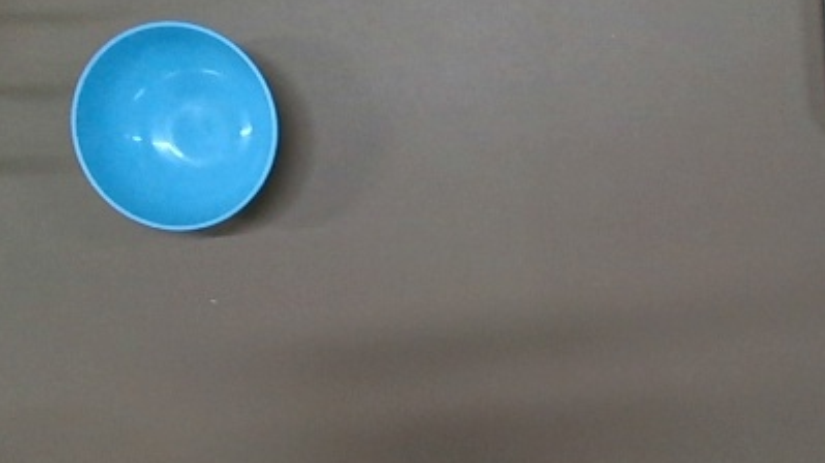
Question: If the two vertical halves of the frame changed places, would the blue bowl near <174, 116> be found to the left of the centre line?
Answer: no

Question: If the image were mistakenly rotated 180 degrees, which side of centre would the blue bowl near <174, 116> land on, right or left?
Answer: right

